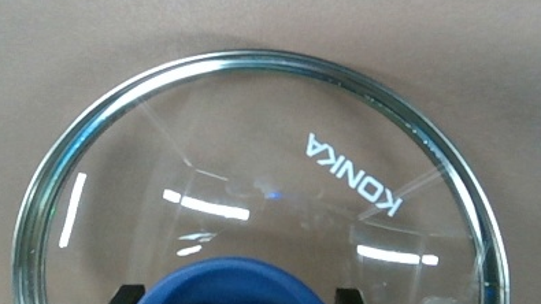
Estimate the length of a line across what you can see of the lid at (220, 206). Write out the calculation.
Real size ≈ 16.3 cm
Endpoints: (26, 194), (495, 225)
Size in pixels = √((495 − 26)² + (225 − 194)²) = 470 px
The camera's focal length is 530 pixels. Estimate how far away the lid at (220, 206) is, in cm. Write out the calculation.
Depth = focal length × real size / size in pixels = 530 × 16.3 / 470 = 18.4 cm
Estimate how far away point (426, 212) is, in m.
0.194
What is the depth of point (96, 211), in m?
0.213
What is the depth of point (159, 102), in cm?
20.0
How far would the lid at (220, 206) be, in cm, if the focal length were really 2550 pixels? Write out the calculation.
Depth = focal length × real size / size in pixels = 2550 × 16.3 / 470 = 88.4 cm
